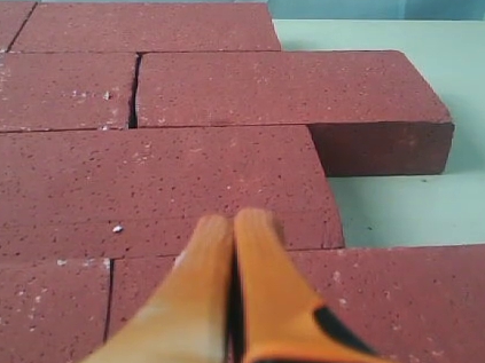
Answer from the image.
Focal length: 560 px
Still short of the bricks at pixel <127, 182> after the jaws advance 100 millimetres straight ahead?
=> Yes.
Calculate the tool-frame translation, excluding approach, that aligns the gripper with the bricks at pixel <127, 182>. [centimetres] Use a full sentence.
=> The gripper should go 6.5 centimetres to the left and 9.2 centimetres down.
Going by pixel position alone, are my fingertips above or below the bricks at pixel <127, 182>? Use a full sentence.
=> In the camera image, the fingertips are below the bricks at pixel <127, 182>.
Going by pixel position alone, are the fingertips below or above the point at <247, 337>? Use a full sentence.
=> The fingertips appear above the point at <247, 337> in the image.
